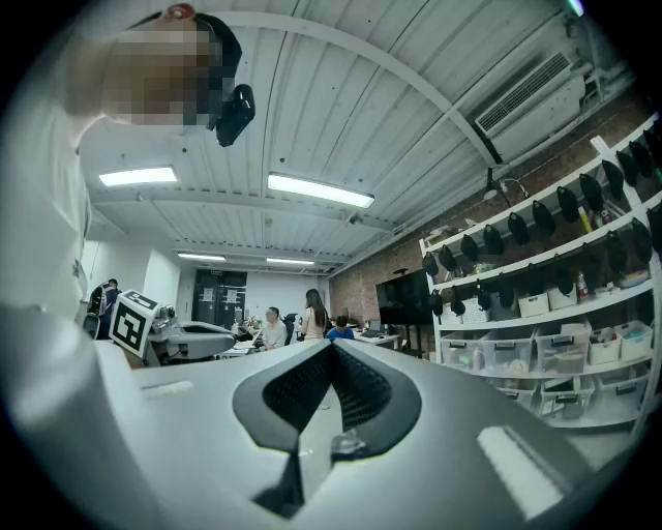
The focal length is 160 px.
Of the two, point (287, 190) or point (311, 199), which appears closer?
point (287, 190)

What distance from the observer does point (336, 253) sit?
15.376 ft

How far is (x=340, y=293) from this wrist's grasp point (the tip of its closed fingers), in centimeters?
512.3

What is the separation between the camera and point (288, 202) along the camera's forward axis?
7.451 feet

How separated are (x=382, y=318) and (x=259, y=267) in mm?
4114

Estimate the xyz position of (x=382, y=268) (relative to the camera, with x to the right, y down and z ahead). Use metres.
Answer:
(1.085, 0.086, 3.301)

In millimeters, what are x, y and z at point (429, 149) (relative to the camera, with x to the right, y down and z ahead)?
(1118, -1316, 1384)

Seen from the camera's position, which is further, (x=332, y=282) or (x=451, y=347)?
(x=332, y=282)

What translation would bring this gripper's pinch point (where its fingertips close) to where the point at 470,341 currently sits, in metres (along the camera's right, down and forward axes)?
(1.190, 0.602, 0.900)

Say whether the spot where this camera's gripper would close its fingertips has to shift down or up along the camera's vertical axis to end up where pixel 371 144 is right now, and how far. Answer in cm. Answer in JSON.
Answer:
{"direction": "up", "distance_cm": 133.0}

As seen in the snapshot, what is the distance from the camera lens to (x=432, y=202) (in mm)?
2266

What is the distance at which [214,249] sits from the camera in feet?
11.68

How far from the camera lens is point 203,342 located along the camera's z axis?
172 millimetres

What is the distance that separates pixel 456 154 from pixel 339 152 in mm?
1439

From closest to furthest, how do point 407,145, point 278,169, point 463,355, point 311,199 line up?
1. point 463,355
2. point 407,145
3. point 278,169
4. point 311,199

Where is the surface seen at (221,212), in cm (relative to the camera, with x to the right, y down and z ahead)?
(-195.6, -92.3, 238.4)

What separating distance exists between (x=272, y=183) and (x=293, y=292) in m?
4.22

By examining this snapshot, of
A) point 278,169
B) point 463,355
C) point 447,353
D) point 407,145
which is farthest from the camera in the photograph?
point 278,169

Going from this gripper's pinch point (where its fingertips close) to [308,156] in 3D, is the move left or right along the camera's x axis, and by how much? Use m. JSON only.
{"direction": "left", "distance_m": 0.253}

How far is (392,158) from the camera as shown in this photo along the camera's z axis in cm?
156.8

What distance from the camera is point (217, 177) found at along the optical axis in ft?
5.41

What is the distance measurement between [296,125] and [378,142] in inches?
33.17

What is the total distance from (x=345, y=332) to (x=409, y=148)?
9.168 ft

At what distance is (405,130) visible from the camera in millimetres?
1205

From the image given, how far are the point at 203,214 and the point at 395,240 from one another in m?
3.67

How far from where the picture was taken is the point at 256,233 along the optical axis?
3.23 m
